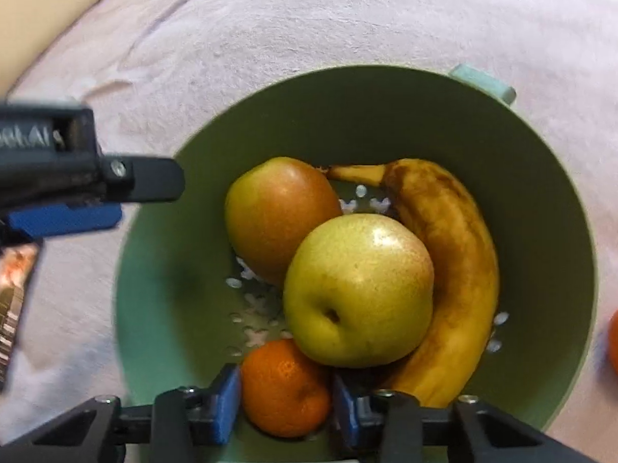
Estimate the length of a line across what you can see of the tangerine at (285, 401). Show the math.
Real size ≈ 3.9 cm
Opposite edges: (285, 338), (285, 439)
Apparent size = 439 − 338 = 101 px
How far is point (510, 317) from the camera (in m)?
0.16
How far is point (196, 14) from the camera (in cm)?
43.2
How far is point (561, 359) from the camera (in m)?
0.10
